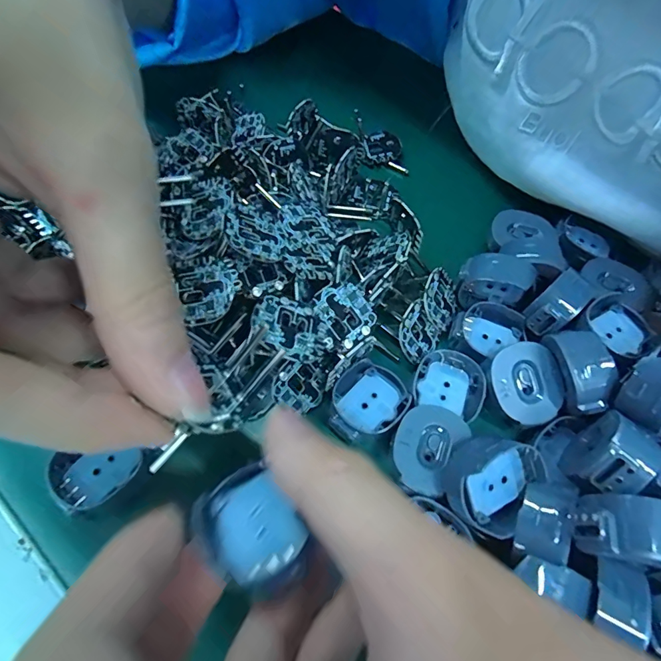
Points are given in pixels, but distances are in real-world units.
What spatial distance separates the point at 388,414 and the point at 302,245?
68mm

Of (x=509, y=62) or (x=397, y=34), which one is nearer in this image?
(x=509, y=62)

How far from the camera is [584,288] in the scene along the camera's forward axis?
18.1cm

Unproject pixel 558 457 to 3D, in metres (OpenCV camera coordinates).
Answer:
(0.078, 0.043, 0.148)

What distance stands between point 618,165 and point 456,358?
0.102 m

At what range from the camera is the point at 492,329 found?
171 mm

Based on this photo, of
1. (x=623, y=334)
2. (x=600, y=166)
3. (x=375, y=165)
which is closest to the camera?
(x=623, y=334)

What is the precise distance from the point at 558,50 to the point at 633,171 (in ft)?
0.180

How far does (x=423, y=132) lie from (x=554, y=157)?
0.069 meters

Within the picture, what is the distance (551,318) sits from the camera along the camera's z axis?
0.158 metres

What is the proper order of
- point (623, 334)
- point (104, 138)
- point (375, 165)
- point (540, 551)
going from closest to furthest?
1. point (104, 138)
2. point (540, 551)
3. point (623, 334)
4. point (375, 165)

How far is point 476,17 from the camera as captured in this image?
0.179 metres

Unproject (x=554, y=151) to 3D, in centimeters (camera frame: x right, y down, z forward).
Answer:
(9.6, -7.6, 18.6)

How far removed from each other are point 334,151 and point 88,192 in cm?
14.6

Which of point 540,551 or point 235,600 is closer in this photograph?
point 235,600

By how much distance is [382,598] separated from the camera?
0.065 m

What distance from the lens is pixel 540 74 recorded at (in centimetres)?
17.4

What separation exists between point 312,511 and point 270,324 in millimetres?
61

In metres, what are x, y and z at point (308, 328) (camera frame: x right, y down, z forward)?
(-0.007, -0.001, 0.134)

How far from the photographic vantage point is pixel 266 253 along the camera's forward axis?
14.5 cm

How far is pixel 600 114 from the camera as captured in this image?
171mm

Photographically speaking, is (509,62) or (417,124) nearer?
(509,62)

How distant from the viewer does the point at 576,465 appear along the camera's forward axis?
132mm
